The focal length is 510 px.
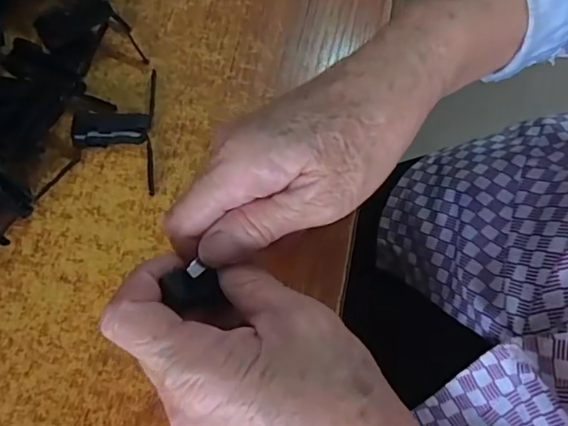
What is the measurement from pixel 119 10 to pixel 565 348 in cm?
34.4

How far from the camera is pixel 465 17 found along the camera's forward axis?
21.6 cm

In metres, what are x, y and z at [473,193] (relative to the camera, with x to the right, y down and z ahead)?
(0.149, -0.015, 0.409)

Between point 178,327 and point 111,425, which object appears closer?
point 178,327

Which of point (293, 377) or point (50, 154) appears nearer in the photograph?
point (293, 377)

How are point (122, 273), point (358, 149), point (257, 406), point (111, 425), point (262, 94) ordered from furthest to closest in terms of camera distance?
point (262, 94), point (122, 273), point (111, 425), point (358, 149), point (257, 406)

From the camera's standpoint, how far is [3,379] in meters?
0.263

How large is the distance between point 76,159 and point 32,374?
12.7cm

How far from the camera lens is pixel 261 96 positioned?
1.085 feet

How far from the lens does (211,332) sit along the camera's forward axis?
186mm

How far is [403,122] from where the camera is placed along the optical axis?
0.683 ft

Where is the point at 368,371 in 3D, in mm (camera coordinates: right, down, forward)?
(31, 58, 187)

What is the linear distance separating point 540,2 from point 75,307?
0.274 m

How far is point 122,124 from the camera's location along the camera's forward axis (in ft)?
1.000

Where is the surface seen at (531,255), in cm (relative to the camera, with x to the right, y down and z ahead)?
(15.5, 2.6, 32.7)

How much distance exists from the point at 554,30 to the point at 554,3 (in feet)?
0.063

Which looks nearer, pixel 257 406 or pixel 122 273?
pixel 257 406

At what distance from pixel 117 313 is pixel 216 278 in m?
0.050

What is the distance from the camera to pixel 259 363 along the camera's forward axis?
0.179 metres

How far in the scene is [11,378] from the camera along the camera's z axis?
263 millimetres

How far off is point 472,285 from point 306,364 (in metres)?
0.221

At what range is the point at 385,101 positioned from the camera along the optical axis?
20.4 centimetres

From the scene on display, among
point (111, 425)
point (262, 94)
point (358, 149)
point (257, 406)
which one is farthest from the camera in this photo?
point (262, 94)
